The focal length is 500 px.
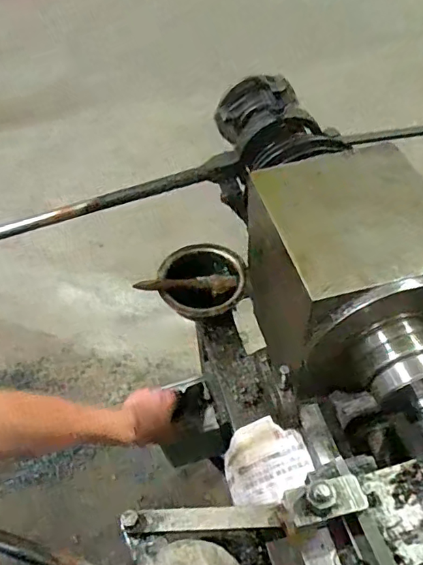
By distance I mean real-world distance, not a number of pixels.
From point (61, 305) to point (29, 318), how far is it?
12.9cm

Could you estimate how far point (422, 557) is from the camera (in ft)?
1.205

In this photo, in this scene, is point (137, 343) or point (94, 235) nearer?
point (137, 343)

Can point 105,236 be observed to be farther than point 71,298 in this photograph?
Yes

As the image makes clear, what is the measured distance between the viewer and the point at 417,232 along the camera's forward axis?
44.8 cm

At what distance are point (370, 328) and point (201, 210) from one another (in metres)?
1.596

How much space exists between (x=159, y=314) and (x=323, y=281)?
1.349m

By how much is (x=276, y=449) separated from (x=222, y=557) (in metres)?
0.224

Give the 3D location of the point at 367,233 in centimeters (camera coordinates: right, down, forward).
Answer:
(13.6, -4.3, 44.5)

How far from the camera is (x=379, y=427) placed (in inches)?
25.71

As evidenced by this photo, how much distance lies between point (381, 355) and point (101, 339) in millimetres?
1372

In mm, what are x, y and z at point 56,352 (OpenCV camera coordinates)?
(-498, 226, 1591)

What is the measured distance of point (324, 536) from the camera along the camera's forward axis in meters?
0.379

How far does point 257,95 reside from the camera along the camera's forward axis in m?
0.689

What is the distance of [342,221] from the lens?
1.466 ft

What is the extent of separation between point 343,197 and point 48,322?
1.544m

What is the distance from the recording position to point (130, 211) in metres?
2.040

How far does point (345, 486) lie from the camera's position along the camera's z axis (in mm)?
361

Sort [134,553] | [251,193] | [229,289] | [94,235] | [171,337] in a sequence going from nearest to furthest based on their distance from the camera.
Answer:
[134,553] → [251,193] → [229,289] → [171,337] → [94,235]

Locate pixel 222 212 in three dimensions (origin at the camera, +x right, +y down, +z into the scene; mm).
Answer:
(42, -277, 1996)

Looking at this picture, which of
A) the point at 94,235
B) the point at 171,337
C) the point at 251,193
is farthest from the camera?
the point at 94,235

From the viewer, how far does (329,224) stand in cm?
44.4

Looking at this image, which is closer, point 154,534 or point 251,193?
point 154,534
